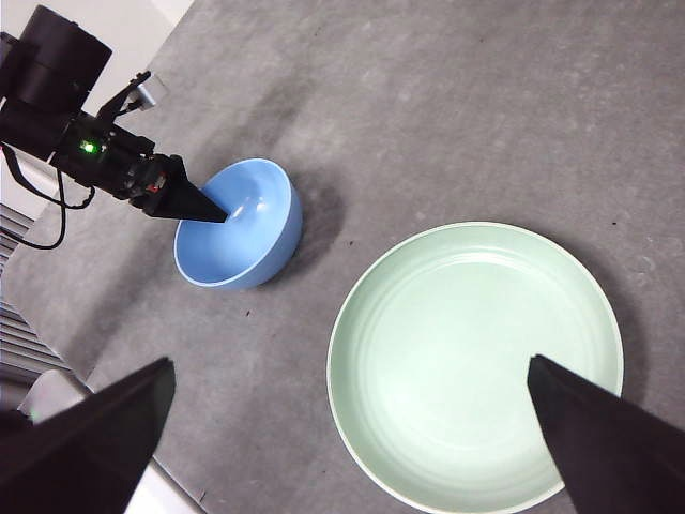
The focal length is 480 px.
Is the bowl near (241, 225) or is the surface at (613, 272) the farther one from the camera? the bowl near (241, 225)
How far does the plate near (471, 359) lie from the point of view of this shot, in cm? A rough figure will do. 34 cm
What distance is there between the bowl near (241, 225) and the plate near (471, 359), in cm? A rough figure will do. 28 cm
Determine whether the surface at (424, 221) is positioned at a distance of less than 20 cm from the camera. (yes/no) no
